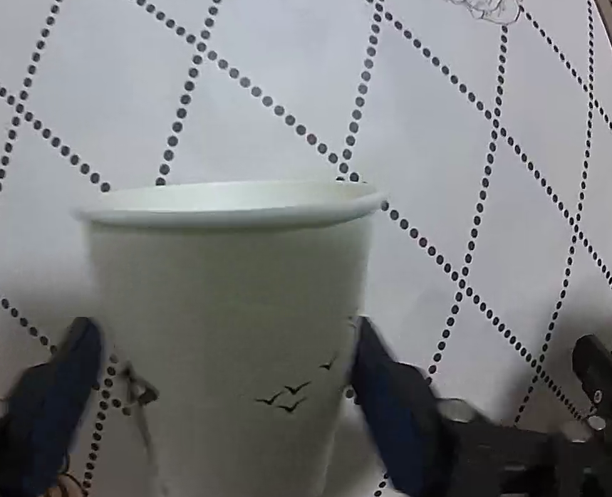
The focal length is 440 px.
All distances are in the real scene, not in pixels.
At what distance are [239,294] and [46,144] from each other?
0.375 feet

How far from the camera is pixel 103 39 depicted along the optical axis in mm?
139

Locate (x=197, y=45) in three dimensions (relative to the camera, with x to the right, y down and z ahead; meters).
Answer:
(-0.038, -0.075, 0.147)

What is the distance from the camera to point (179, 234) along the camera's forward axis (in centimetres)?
7.1

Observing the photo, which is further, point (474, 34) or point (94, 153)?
point (474, 34)

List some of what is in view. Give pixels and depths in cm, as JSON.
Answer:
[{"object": "white paper cup", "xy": [235, 352], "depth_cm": 8.1}, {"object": "desk", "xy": [217, 10], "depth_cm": 14.7}]

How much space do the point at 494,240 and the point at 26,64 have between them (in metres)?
0.207

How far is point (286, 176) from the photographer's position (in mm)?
157

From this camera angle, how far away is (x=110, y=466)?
0.155 meters

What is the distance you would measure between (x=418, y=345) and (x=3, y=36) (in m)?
0.214

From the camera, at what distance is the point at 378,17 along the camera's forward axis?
159mm

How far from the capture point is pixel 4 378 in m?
0.143

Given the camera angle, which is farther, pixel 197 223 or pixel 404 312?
pixel 404 312

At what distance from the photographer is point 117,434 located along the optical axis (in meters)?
0.154

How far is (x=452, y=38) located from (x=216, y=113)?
4.24 inches

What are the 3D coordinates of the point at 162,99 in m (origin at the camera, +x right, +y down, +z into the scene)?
(-0.051, -0.054, 0.146)

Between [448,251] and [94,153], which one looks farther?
[448,251]

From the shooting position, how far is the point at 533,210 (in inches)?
7.13
